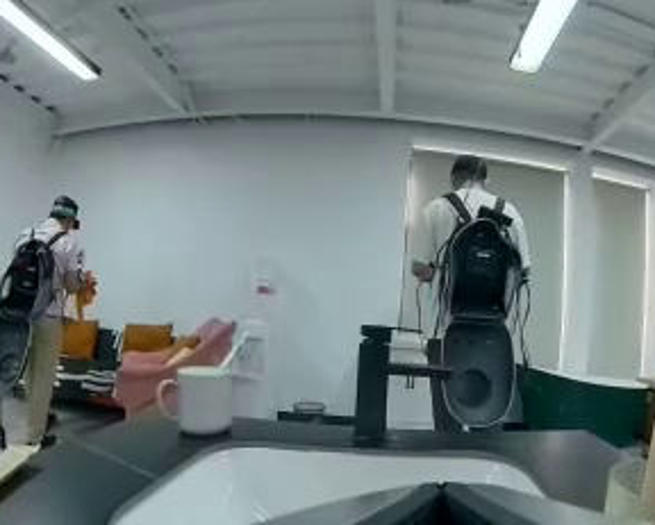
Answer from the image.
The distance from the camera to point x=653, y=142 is 234.1 cm.
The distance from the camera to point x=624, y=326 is 239.4 cm.
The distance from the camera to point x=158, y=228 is 330.8 cm.
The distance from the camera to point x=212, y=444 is 47.9 cm.
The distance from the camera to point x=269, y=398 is 264.5 cm.
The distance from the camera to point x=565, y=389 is 184.4 cm.
